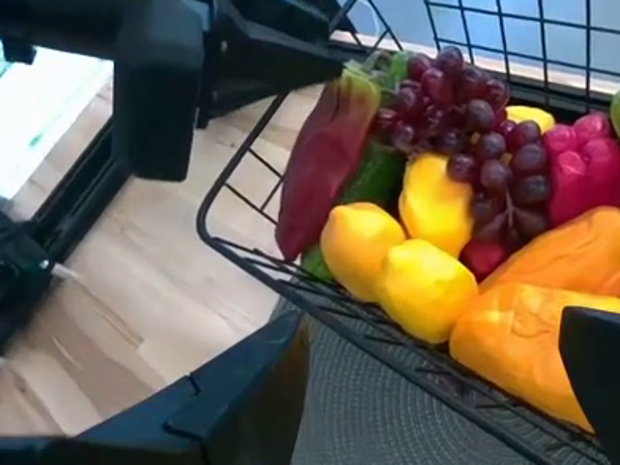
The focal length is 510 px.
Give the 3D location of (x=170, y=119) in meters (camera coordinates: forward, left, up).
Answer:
(0.220, 0.056, 0.046)

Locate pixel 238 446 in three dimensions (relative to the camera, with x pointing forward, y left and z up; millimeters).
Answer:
(71, 9, -29)

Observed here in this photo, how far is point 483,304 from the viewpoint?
24.1cm

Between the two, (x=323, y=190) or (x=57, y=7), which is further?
(x=323, y=190)

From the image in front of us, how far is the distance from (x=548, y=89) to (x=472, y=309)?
8.03 inches

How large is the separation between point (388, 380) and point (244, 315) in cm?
14.2

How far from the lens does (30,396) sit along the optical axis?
1.692ft

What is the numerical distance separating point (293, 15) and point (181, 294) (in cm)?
27.4

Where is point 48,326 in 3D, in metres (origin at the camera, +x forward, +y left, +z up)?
(0.552, 0.257, -0.094)

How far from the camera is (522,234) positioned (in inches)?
11.16

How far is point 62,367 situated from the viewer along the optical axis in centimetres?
51.2

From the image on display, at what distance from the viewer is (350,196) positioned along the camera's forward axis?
31.7cm

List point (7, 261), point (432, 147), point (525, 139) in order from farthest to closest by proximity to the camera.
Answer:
1. point (7, 261)
2. point (432, 147)
3. point (525, 139)

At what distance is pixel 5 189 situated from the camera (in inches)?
28.74

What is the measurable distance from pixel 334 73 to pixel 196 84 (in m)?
0.10

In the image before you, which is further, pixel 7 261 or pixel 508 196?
pixel 7 261

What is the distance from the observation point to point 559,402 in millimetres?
204

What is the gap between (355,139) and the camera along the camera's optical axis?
0.30 m

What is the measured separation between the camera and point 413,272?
25.9cm

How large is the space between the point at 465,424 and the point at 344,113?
0.20 meters

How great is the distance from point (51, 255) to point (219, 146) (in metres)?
0.21

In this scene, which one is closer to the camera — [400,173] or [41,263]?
[400,173]

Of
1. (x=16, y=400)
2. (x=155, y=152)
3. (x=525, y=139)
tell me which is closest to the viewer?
(x=155, y=152)
